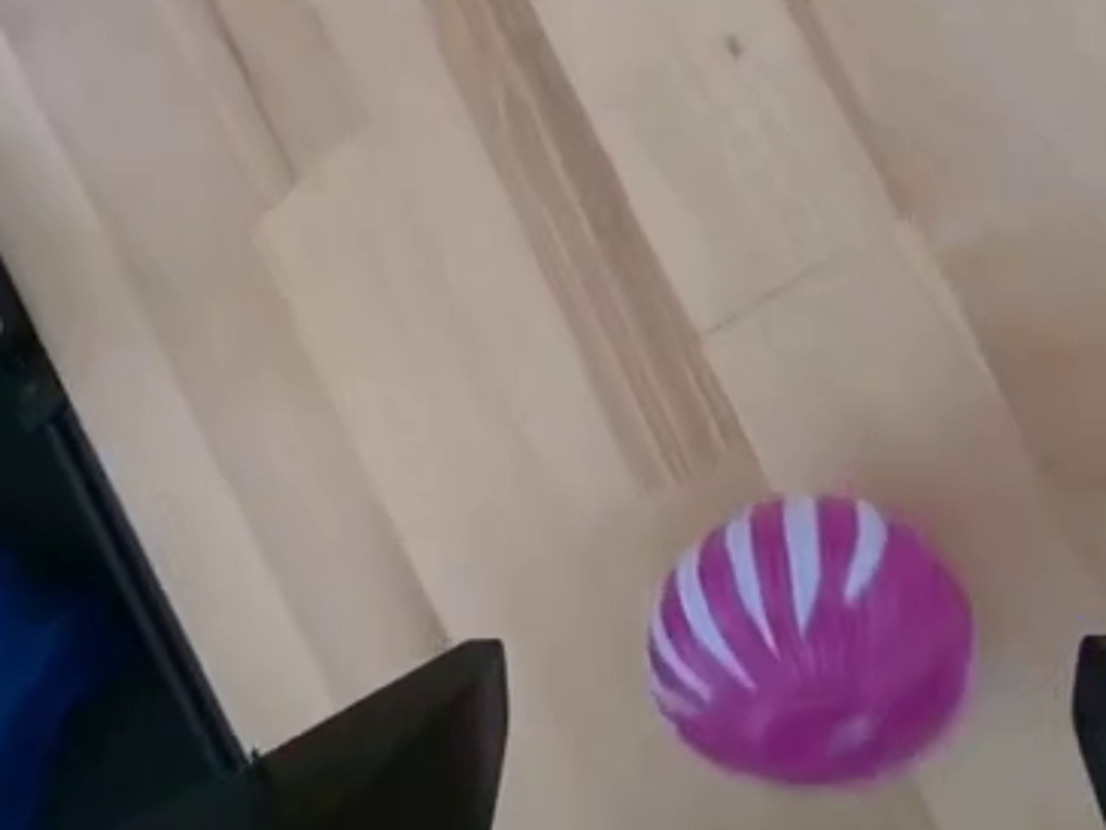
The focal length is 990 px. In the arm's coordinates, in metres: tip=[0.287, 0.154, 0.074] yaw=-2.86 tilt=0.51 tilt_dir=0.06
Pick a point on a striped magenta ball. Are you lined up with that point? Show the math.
Striped magenta ball: pixel (812, 643)
Going straight down, the gripper lands at: (904, 573)
Offset right in the image ≈ -0.009 m
Offset up in the image ≈ -0.009 m
Image right, in the arm's axes = (cos(yaw), sin(yaw)) = (cos(-2.86), sin(-2.86)) = (-0.961, -0.278)
Image up, in the arm's axes = (-sin(yaw), cos(yaw)) = (0.278, -0.961)
Move = offset right * image right + offset up * image up = -0.009 * (-0.961, -0.278) + (-0.009) * (0.278, -0.961) = (0.006, 0.011) m
New position = tip + move = (0.287, 0.154) + (0.006, 0.011) = (0.293, 0.165) m
Length of the move = sqrt(0.006^2 + 0.011^2) = 0.013 m
Lined up (within 0.02 m)? 0.013 < 0.02, so yes
